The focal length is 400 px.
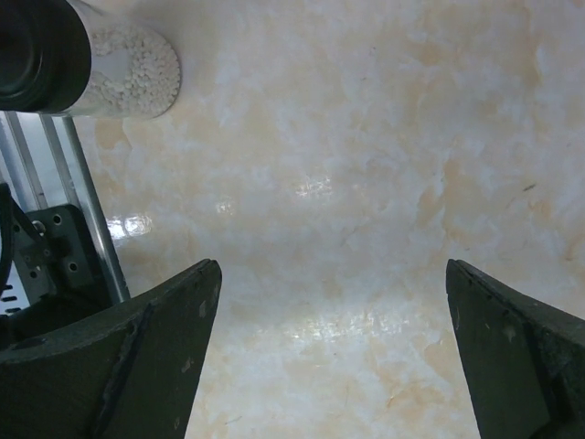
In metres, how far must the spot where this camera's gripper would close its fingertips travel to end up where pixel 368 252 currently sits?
0.139

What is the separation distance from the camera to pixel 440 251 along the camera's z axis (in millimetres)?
267

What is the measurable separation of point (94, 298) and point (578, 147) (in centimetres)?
37.6

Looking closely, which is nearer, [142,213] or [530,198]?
[530,198]

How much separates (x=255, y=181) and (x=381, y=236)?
99 millimetres

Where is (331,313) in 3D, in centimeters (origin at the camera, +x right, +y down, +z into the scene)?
(3.0, 7.1, 29.9)

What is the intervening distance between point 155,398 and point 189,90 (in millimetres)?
237

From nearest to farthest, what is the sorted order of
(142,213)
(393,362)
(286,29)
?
1. (286,29)
2. (393,362)
3. (142,213)

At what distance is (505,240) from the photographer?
0.254 metres

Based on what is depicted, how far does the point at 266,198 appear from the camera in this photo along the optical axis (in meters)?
0.293

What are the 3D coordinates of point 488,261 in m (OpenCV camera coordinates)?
(0.135, 0.029, 0.260)

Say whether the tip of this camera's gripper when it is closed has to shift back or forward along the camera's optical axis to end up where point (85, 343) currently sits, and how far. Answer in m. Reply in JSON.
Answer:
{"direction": "back", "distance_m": 0.071}

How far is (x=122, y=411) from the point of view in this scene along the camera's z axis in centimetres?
8.6

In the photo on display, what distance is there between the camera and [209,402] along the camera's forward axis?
1.135 feet

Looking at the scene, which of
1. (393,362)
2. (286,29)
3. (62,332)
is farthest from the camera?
(393,362)

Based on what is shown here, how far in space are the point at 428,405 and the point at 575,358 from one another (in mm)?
263

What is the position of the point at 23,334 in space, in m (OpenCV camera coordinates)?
(-0.184, 0.079, 0.289)

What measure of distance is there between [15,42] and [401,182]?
219 millimetres

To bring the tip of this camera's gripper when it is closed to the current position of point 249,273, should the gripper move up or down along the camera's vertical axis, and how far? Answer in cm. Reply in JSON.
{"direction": "down", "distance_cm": 2.2}

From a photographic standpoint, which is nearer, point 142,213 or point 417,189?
point 417,189

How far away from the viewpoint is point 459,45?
9.33 inches

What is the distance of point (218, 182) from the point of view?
0.299m

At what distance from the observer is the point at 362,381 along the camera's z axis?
0.304 m

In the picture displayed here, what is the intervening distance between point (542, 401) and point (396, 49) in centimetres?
22.6

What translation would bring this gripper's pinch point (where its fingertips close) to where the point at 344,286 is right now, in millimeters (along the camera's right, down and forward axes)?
(24, 31, 143)

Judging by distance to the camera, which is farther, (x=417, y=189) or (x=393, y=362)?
(x=393, y=362)

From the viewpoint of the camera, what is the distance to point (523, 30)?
0.226 m
